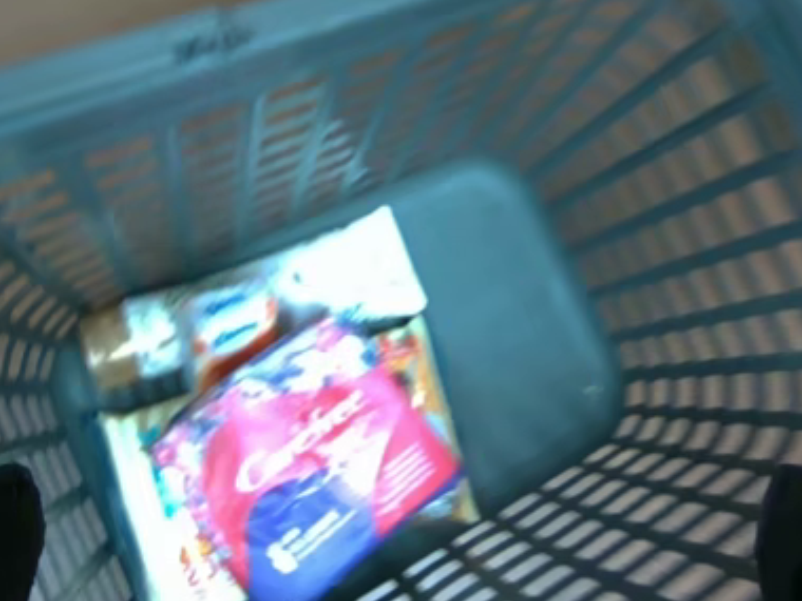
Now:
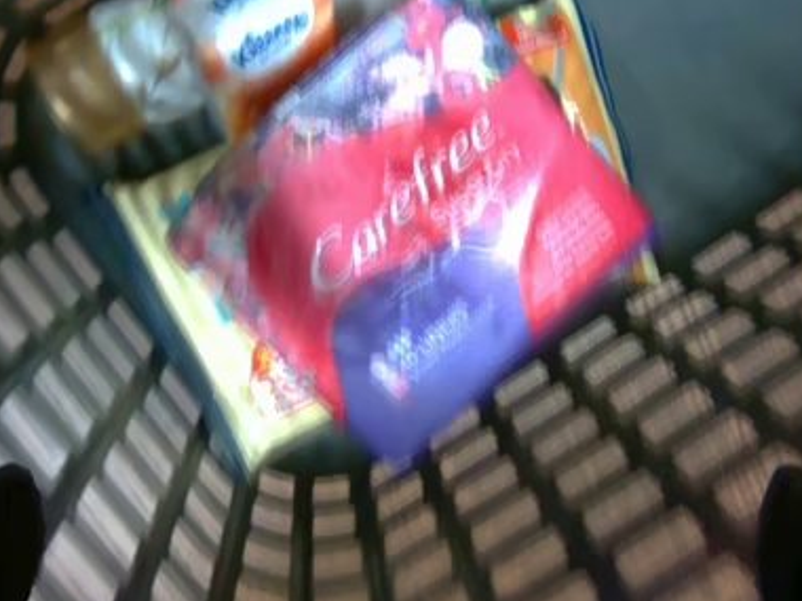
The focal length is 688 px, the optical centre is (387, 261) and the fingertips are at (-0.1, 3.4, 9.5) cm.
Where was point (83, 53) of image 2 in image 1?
[115, 327]
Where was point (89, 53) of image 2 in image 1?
[119, 327]
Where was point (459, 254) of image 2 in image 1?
[335, 475]
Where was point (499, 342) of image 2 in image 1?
[356, 542]
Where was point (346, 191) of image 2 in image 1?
[269, 429]
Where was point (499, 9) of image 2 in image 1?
[376, 329]
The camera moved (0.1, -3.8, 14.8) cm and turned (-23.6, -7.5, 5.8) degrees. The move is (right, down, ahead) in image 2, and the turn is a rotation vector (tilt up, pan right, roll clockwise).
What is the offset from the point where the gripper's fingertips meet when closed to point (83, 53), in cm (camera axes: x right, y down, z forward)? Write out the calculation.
In image 1: (115, 327)
Lens distortion: small
Without the rotation = (115, 327) rotated by (23.6, 7.5, -5.8) degrees = (201, 63)
Disparity in x = 201 - 83 = 118 px
Pixels from centre = 201 - 387 = -186 px
Depth = (focal length * move right - pixels from centre * move ahead) / disparity = (688 * 0.1 - (-186) * 14.8) / 118 = (68.8 - (-2752.8)) / 118 = 2821.6 / 118 = 23.9 cm
Right of the camera ≈ -10.7 cm
Down from the camera ≈ -7.3 cm
Offset = (right, down, depth) - fingertips = (-10.7, -7.3, 23.9) - (-0.1, 3.4, 9.5) = (-10.6, -10.7, 14.4) cm
If I closed now, would that point be between the fingertips? no
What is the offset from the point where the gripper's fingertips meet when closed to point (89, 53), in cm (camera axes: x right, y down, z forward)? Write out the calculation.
In image 1: (119, 327)
Lens distortion: small
Without the rotation = (119, 327) rotated by (23.6, 7.5, -5.8) degrees = (204, 62)
Disparity in x = 204 - 89 = 115 px
Pixels from centre = 204 - 387 = -183 px
Depth = (focal length * move right - pixels from centre * move ahead) / disparity = (688 * 0.1 - (-183) * 14.8) / 115 = (68.8 - (-2708.4)) / 115 = 2777.2 / 115 = 24.1 cm
Right of the camera = (x - centre x) * depth / focal length = (89 - 387) * 24.1 / 688 = -10.4 cm
Down from the camera = (y - centre y) * depth / focal length = (53 - 261) * 24.1 / 688 = -7.3 cm
Offset = (right, down, depth) - fingertips = (-10.4, -7.3, 24.1) - (-0.1, 3.4, 9.5) = (-10.3, -10.7, 14.6) cm
If I closed now, would that point be between the fingertips? no
